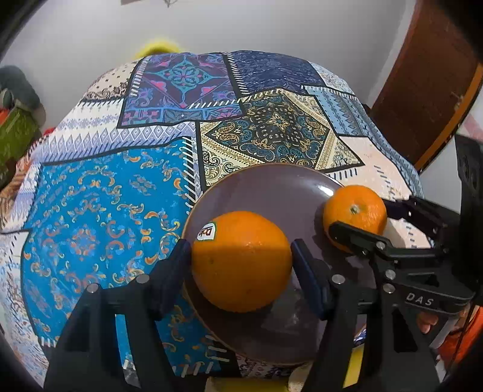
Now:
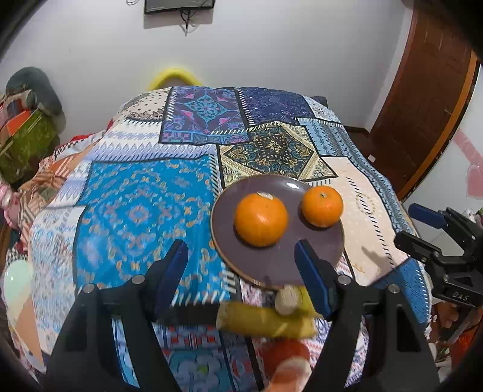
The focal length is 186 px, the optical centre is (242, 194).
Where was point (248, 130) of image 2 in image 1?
[241, 101]
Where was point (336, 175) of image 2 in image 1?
[361, 163]
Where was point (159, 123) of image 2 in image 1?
[120, 101]
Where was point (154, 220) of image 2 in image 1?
[102, 252]
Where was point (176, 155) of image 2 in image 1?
[138, 143]
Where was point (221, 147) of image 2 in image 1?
[202, 125]
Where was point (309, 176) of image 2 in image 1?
[329, 164]
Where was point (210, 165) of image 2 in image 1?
[183, 154]
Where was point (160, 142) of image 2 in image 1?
[119, 126]
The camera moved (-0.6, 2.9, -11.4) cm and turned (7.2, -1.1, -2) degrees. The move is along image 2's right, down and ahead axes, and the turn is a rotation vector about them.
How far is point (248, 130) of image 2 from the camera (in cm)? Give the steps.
Match in image 1: (241, 101)
Lens distortion: too large to triangulate
Estimated depth: about 42.4 cm
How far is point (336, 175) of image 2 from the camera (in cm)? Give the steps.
Match in image 1: (361, 163)
Lens distortion: too large to triangulate
Estimated depth: about 35.7 cm
